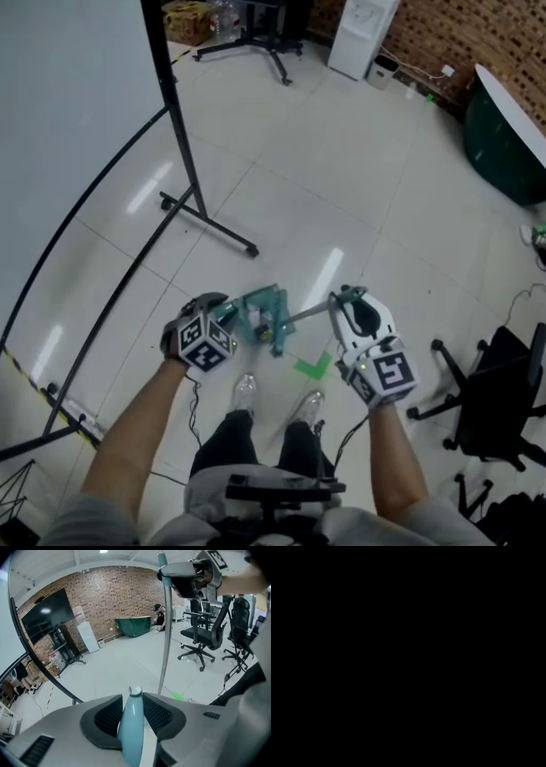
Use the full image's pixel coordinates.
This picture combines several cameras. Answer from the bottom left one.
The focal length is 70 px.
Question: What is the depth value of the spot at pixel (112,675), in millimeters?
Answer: ~1010 millimeters

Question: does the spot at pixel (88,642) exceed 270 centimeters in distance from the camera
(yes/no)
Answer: no

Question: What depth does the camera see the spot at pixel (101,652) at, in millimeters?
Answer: ~1699 millimeters

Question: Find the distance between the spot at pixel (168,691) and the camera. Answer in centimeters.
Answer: ~68.7 centimeters

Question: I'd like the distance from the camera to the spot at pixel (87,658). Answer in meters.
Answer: ~1.597 meters

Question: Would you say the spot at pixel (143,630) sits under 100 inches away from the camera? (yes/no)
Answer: yes

